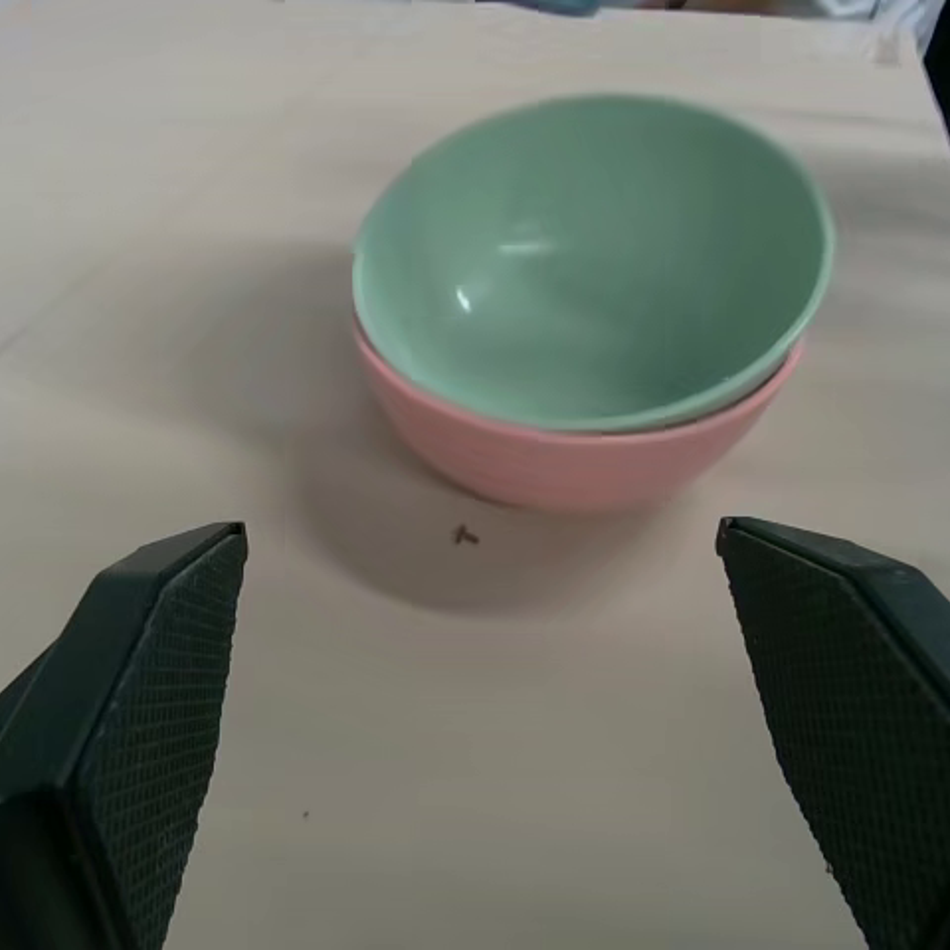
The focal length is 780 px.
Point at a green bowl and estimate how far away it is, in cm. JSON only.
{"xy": [598, 262], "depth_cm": 28.1}
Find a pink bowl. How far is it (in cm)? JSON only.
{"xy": [505, 464], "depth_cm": 20.7}
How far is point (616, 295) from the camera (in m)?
0.28
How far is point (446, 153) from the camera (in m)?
0.27
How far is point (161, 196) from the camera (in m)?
0.42
